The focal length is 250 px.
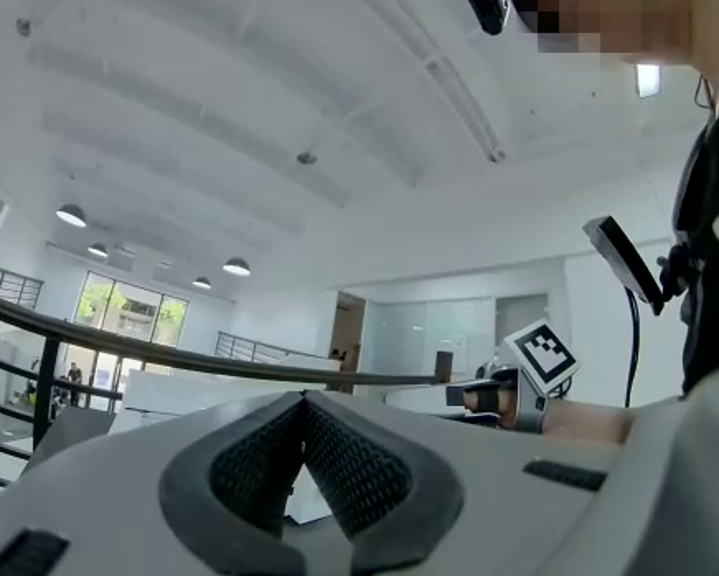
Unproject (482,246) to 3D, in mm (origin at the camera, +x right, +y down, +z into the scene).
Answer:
(1503, -475, 2981)

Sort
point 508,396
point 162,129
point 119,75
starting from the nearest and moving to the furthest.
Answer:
point 508,396
point 119,75
point 162,129

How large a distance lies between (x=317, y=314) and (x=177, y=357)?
3829 mm

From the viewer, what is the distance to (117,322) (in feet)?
14.69

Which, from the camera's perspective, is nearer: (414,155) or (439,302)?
(414,155)

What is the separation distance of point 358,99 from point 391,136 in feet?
2.18

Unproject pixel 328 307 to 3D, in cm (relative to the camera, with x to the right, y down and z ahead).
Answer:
(-60.6, 40.6, 504.6)

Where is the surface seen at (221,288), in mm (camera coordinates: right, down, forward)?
(-3779, 51, 6244)

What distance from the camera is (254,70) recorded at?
177.8 centimetres

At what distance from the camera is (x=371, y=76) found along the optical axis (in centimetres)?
206.7

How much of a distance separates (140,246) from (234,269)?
3.19 meters

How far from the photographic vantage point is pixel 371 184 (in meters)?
3.91

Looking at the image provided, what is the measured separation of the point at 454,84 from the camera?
1.86m

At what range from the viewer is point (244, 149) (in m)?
2.98

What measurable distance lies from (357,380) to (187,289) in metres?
6.02

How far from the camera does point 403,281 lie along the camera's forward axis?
3.66m

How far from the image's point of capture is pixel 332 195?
4109mm

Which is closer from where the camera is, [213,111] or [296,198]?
[213,111]

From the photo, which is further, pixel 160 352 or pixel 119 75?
pixel 119 75

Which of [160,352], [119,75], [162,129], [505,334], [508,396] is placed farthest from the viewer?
[505,334]

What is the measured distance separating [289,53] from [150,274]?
6.05 meters

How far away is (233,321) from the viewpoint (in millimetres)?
6397

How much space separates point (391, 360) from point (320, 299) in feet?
6.46
